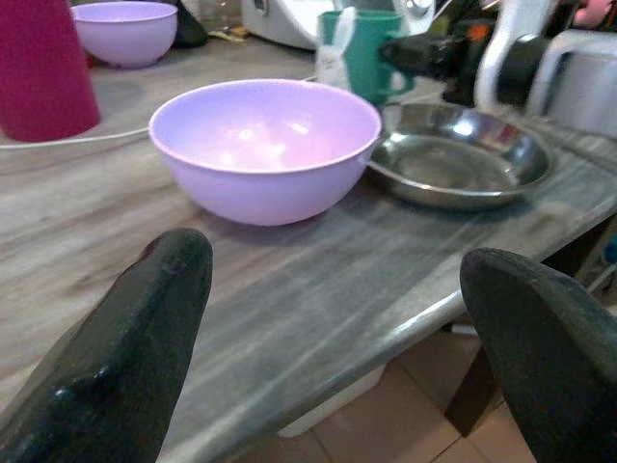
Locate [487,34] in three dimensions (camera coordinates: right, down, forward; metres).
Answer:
(0.127, -0.144, 0.284)

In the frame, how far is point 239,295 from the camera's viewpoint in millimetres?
211

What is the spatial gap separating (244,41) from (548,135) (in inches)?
17.63

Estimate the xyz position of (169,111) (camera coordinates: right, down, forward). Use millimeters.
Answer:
(-95, -79, 258)

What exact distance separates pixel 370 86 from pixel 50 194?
10.66 inches

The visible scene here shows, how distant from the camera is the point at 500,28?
0.262 m

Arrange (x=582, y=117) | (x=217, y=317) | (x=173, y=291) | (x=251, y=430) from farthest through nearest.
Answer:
(x=582, y=117) → (x=217, y=317) → (x=251, y=430) → (x=173, y=291)

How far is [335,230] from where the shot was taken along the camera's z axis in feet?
0.844

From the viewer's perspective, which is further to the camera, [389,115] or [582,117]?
[389,115]

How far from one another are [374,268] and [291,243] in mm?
53

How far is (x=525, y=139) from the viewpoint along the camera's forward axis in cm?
31.8

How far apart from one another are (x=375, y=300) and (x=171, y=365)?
0.154 meters

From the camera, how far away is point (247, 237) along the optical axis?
247 millimetres

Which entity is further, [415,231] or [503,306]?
[415,231]

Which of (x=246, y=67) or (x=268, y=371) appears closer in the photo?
(x=268, y=371)

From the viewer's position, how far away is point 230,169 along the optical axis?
0.641ft

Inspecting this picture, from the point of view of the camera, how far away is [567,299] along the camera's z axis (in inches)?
2.69

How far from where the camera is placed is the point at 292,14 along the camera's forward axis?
0.524m

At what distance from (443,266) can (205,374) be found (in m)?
0.147

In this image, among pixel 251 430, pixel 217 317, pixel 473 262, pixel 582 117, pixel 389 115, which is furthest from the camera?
pixel 389 115

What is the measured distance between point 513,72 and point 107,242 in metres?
0.287

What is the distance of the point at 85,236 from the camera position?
245 millimetres

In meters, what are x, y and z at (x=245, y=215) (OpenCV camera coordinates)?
(-0.039, -0.009, 0.229)
